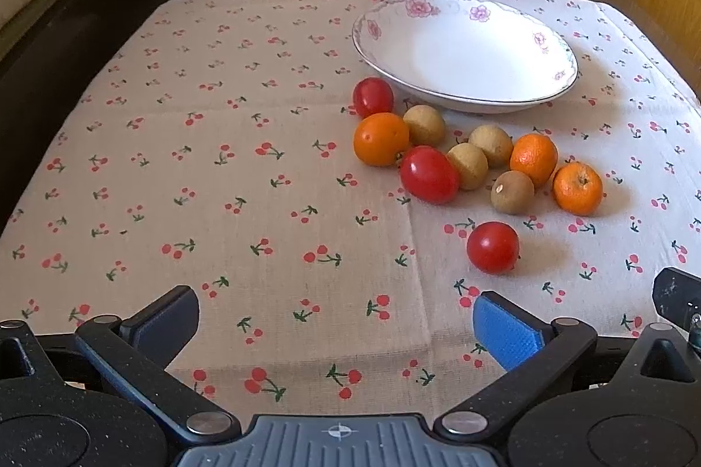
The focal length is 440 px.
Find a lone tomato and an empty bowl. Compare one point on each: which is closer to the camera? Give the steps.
Lone tomato: pixel (492, 247), depth ≈ 21.1 cm
Empty bowl: pixel (465, 58), depth ≈ 35.2 cm
Compare the depths: 21.1 < 35.2
Answer: lone tomato
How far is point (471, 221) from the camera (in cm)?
24.6
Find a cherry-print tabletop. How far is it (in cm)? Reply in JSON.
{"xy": [224, 208], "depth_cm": 25.2}
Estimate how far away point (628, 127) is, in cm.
30.0
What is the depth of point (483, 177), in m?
0.25
